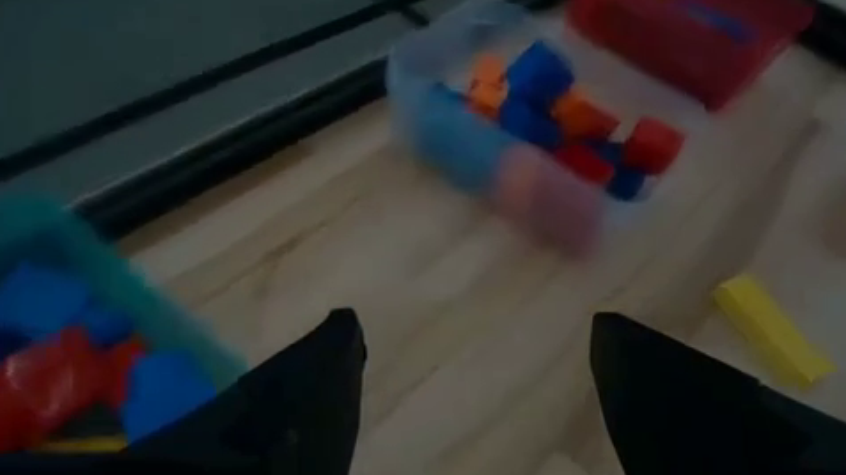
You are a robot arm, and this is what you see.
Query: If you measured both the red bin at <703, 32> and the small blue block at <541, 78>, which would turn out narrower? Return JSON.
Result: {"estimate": "small blue block"}
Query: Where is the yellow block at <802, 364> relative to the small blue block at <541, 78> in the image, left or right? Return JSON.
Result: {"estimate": "right"}
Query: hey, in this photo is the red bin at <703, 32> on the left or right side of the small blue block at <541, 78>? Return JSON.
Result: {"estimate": "right"}
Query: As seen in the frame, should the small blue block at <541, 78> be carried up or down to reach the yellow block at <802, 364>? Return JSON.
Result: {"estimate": "down"}
